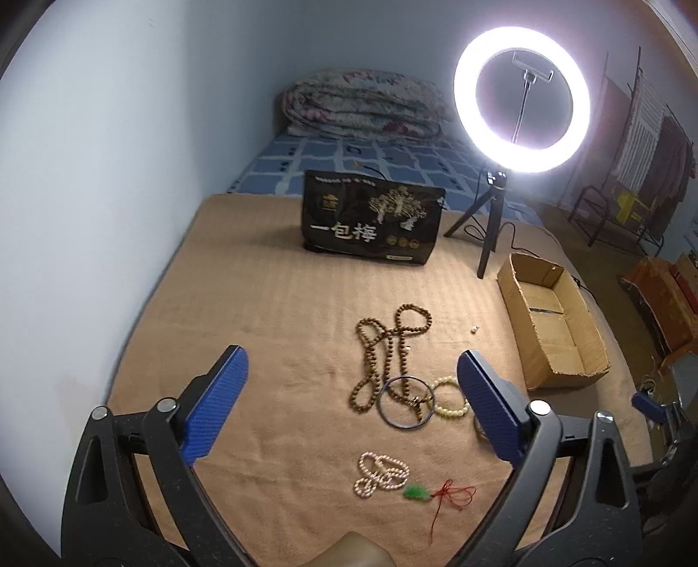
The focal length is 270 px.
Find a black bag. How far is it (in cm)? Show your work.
Location: (362, 215)
Edge pixels: (302, 208), (439, 225)
Size in the image = sqrt((439 - 302)**2 + (225 - 208)**2) = 138 px
Physical size ~ 23.3 cm
Depth = focal length * physical size / size in the image = 270 * 23.3 / 138 = 45.6 cm
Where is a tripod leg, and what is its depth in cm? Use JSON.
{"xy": [497, 203], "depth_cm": 43.6}
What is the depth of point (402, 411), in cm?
29.0
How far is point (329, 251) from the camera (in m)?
0.485
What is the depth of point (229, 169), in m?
0.663
